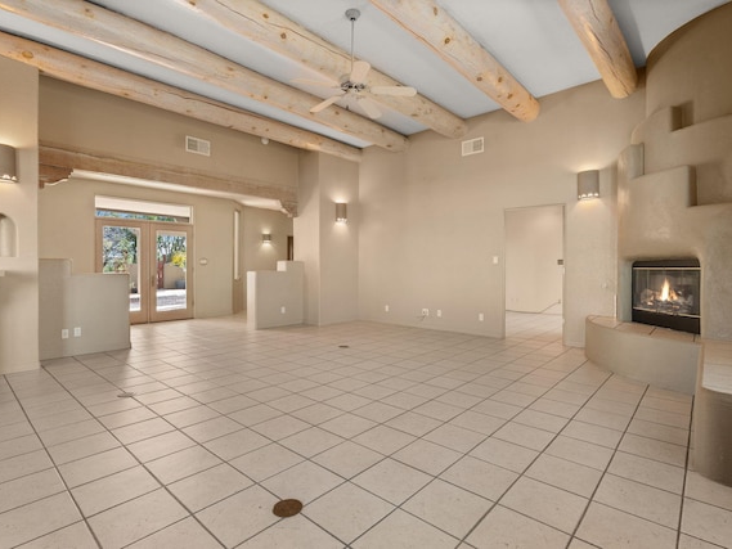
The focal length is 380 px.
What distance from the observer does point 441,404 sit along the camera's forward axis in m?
3.33

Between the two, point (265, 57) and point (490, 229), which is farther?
point (490, 229)

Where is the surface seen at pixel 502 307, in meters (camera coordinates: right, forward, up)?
(2.30, 6.29, -0.56)

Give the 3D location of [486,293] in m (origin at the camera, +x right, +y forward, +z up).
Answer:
(2.10, 6.47, -0.33)

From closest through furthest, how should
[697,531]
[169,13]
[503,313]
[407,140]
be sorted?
[697,531] → [169,13] → [503,313] → [407,140]

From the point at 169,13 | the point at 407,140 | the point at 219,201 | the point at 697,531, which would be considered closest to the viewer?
the point at 697,531

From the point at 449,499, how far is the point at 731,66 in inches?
187

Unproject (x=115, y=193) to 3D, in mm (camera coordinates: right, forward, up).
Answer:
(-4886, 7433, 1582)

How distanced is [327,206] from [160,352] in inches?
163

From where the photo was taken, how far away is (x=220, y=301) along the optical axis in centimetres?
926

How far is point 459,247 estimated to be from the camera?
22.4 feet

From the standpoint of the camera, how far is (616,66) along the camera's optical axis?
4.30 meters

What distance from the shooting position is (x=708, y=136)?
3.64 m

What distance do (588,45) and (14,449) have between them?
596 cm

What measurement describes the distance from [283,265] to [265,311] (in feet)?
3.30

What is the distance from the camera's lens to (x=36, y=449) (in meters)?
2.54

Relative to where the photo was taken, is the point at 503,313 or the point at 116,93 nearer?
the point at 116,93

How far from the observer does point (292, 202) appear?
8.07 meters

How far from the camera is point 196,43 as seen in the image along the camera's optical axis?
4384mm

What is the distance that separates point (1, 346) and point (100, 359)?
3.25 ft

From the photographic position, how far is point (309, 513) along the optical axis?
73.7 inches

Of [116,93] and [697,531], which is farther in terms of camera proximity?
[116,93]

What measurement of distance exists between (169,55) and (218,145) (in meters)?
2.82
